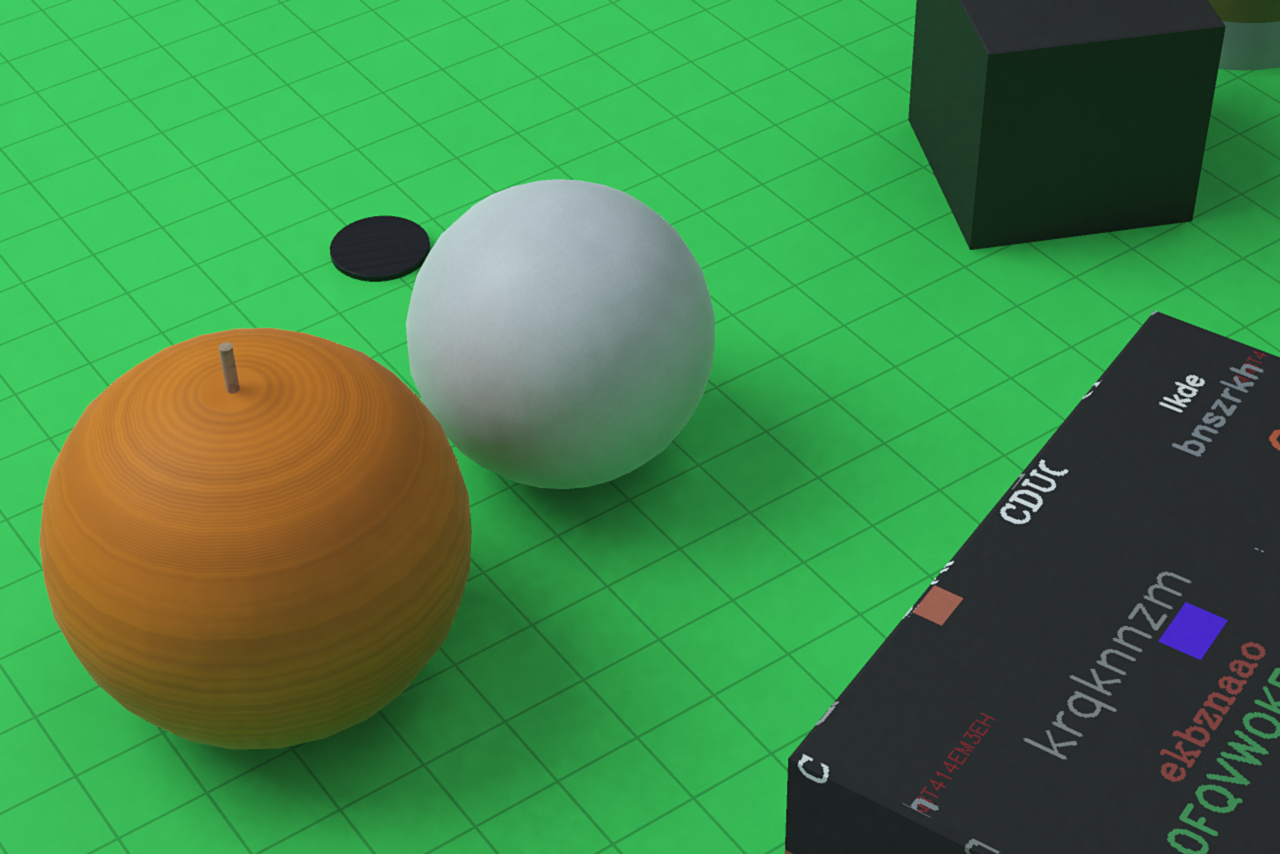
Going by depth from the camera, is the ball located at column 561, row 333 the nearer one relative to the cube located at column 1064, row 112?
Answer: Yes
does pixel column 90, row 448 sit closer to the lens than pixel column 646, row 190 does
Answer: Yes
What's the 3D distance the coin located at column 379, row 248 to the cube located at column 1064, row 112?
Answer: 6.7 in
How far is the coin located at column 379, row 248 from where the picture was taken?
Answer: 23.1 in
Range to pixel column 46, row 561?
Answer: 17.4 in
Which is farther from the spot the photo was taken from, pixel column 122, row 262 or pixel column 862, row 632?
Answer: Pixel column 122, row 262
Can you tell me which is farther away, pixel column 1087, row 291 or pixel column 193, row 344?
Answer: Pixel column 1087, row 291
